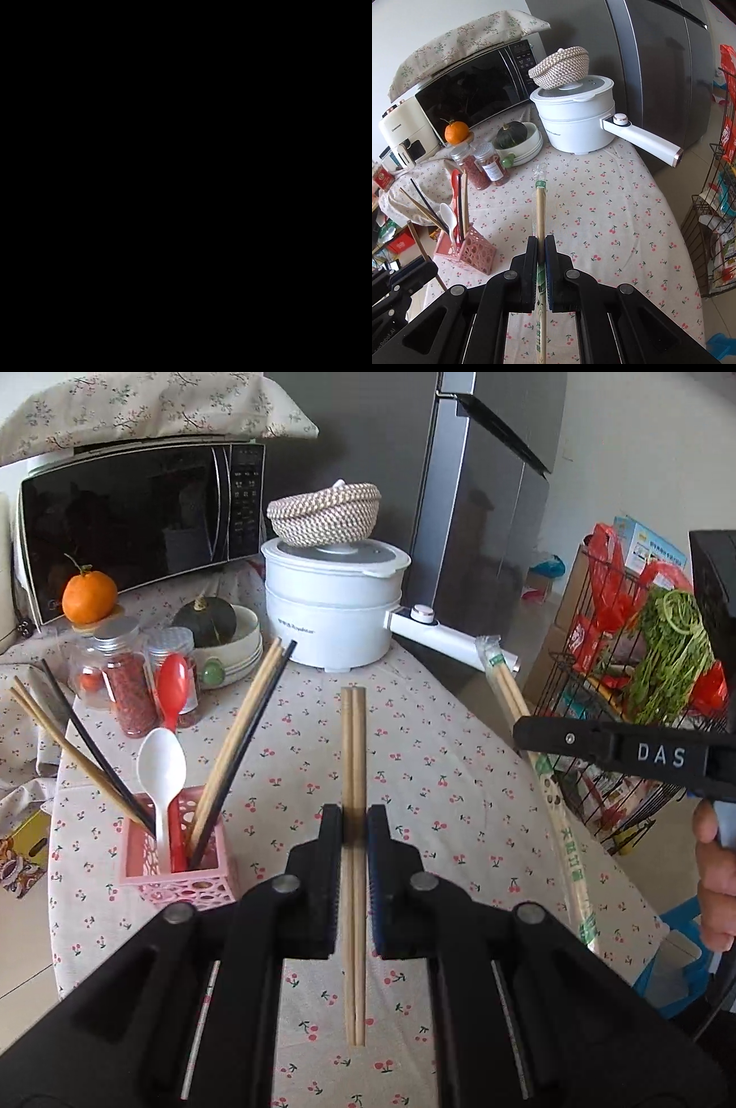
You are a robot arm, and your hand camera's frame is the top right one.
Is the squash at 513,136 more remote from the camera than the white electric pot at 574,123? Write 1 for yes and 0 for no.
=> 1
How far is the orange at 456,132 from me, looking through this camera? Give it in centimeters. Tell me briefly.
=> The orange at 456,132 lies at roughly 45.8 cm from the camera.
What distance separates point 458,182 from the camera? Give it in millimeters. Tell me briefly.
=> Point 458,182 appears at a camera distance of 271 mm.
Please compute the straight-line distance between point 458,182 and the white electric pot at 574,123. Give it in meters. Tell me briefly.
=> Measured point to point, point 458,182 and the white electric pot at 574,123 are 0.295 m apart.
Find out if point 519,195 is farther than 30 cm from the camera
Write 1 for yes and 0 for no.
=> 1
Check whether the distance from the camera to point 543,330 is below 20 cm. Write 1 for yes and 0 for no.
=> 1
